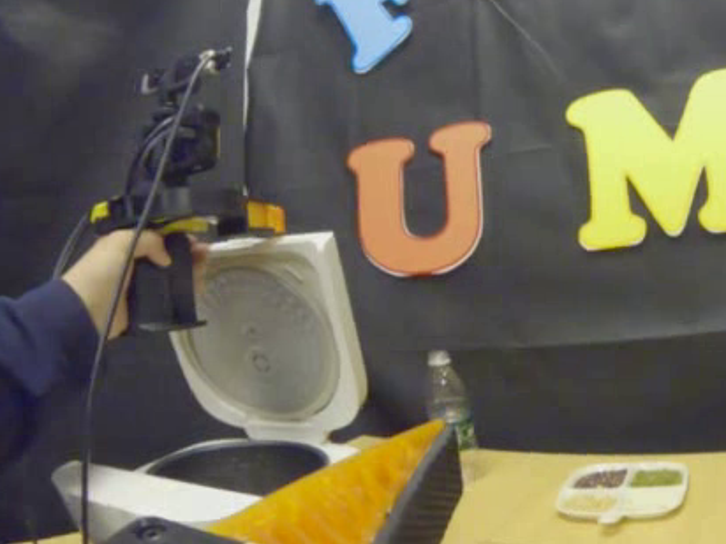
which one is more distant pixel (305, 102) or pixel (700, 25)
A) pixel (700, 25)
B) pixel (305, 102)
Answer: B
which one is more distant pixel (370, 490) or pixel (471, 301)
A) pixel (471, 301)
B) pixel (370, 490)
Answer: A
Q: distance between pixel (700, 25) and pixel (614, 67)?
A) 104 mm
B) 181 mm
Answer: B
2000 mm — is pixel (459, 201) closer than that to the camera?
A) Yes
B) No
Answer: A
What is the distance between the camera and pixel (614, 67)?
A) 860 mm
B) 517 mm
Answer: A
Where along the depth axis is pixel (589, 62), counting from the camera?
A) 889 mm
B) 385 mm
C) 253 mm
D) 585 mm
Answer: A
Calculate the distance from pixel (459, 201) to pixel (370, 490).
A) 1345 mm
B) 1964 mm
C) 630 mm
D) 921 mm
Answer: D
